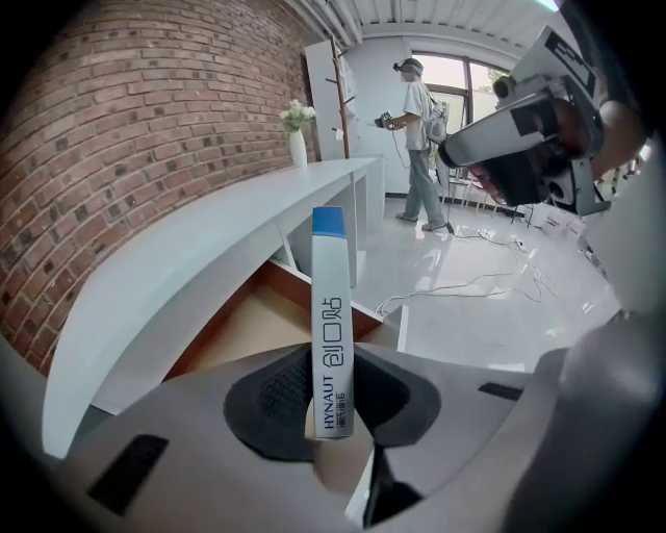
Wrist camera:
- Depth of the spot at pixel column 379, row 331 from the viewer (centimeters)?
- 25.7cm.
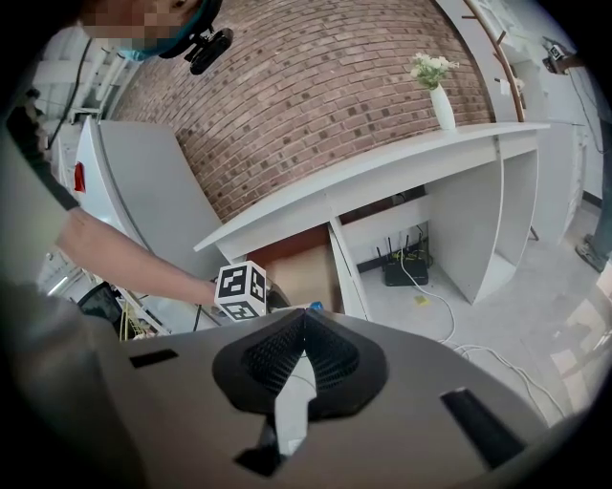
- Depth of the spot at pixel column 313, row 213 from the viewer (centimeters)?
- 29.9cm.
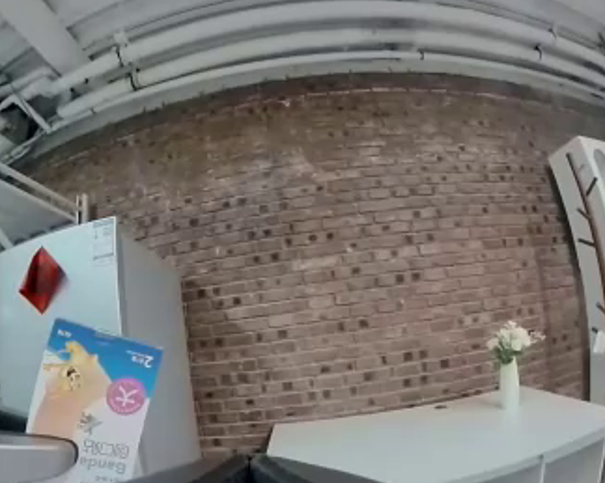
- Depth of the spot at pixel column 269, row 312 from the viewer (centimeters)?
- 120.3cm.
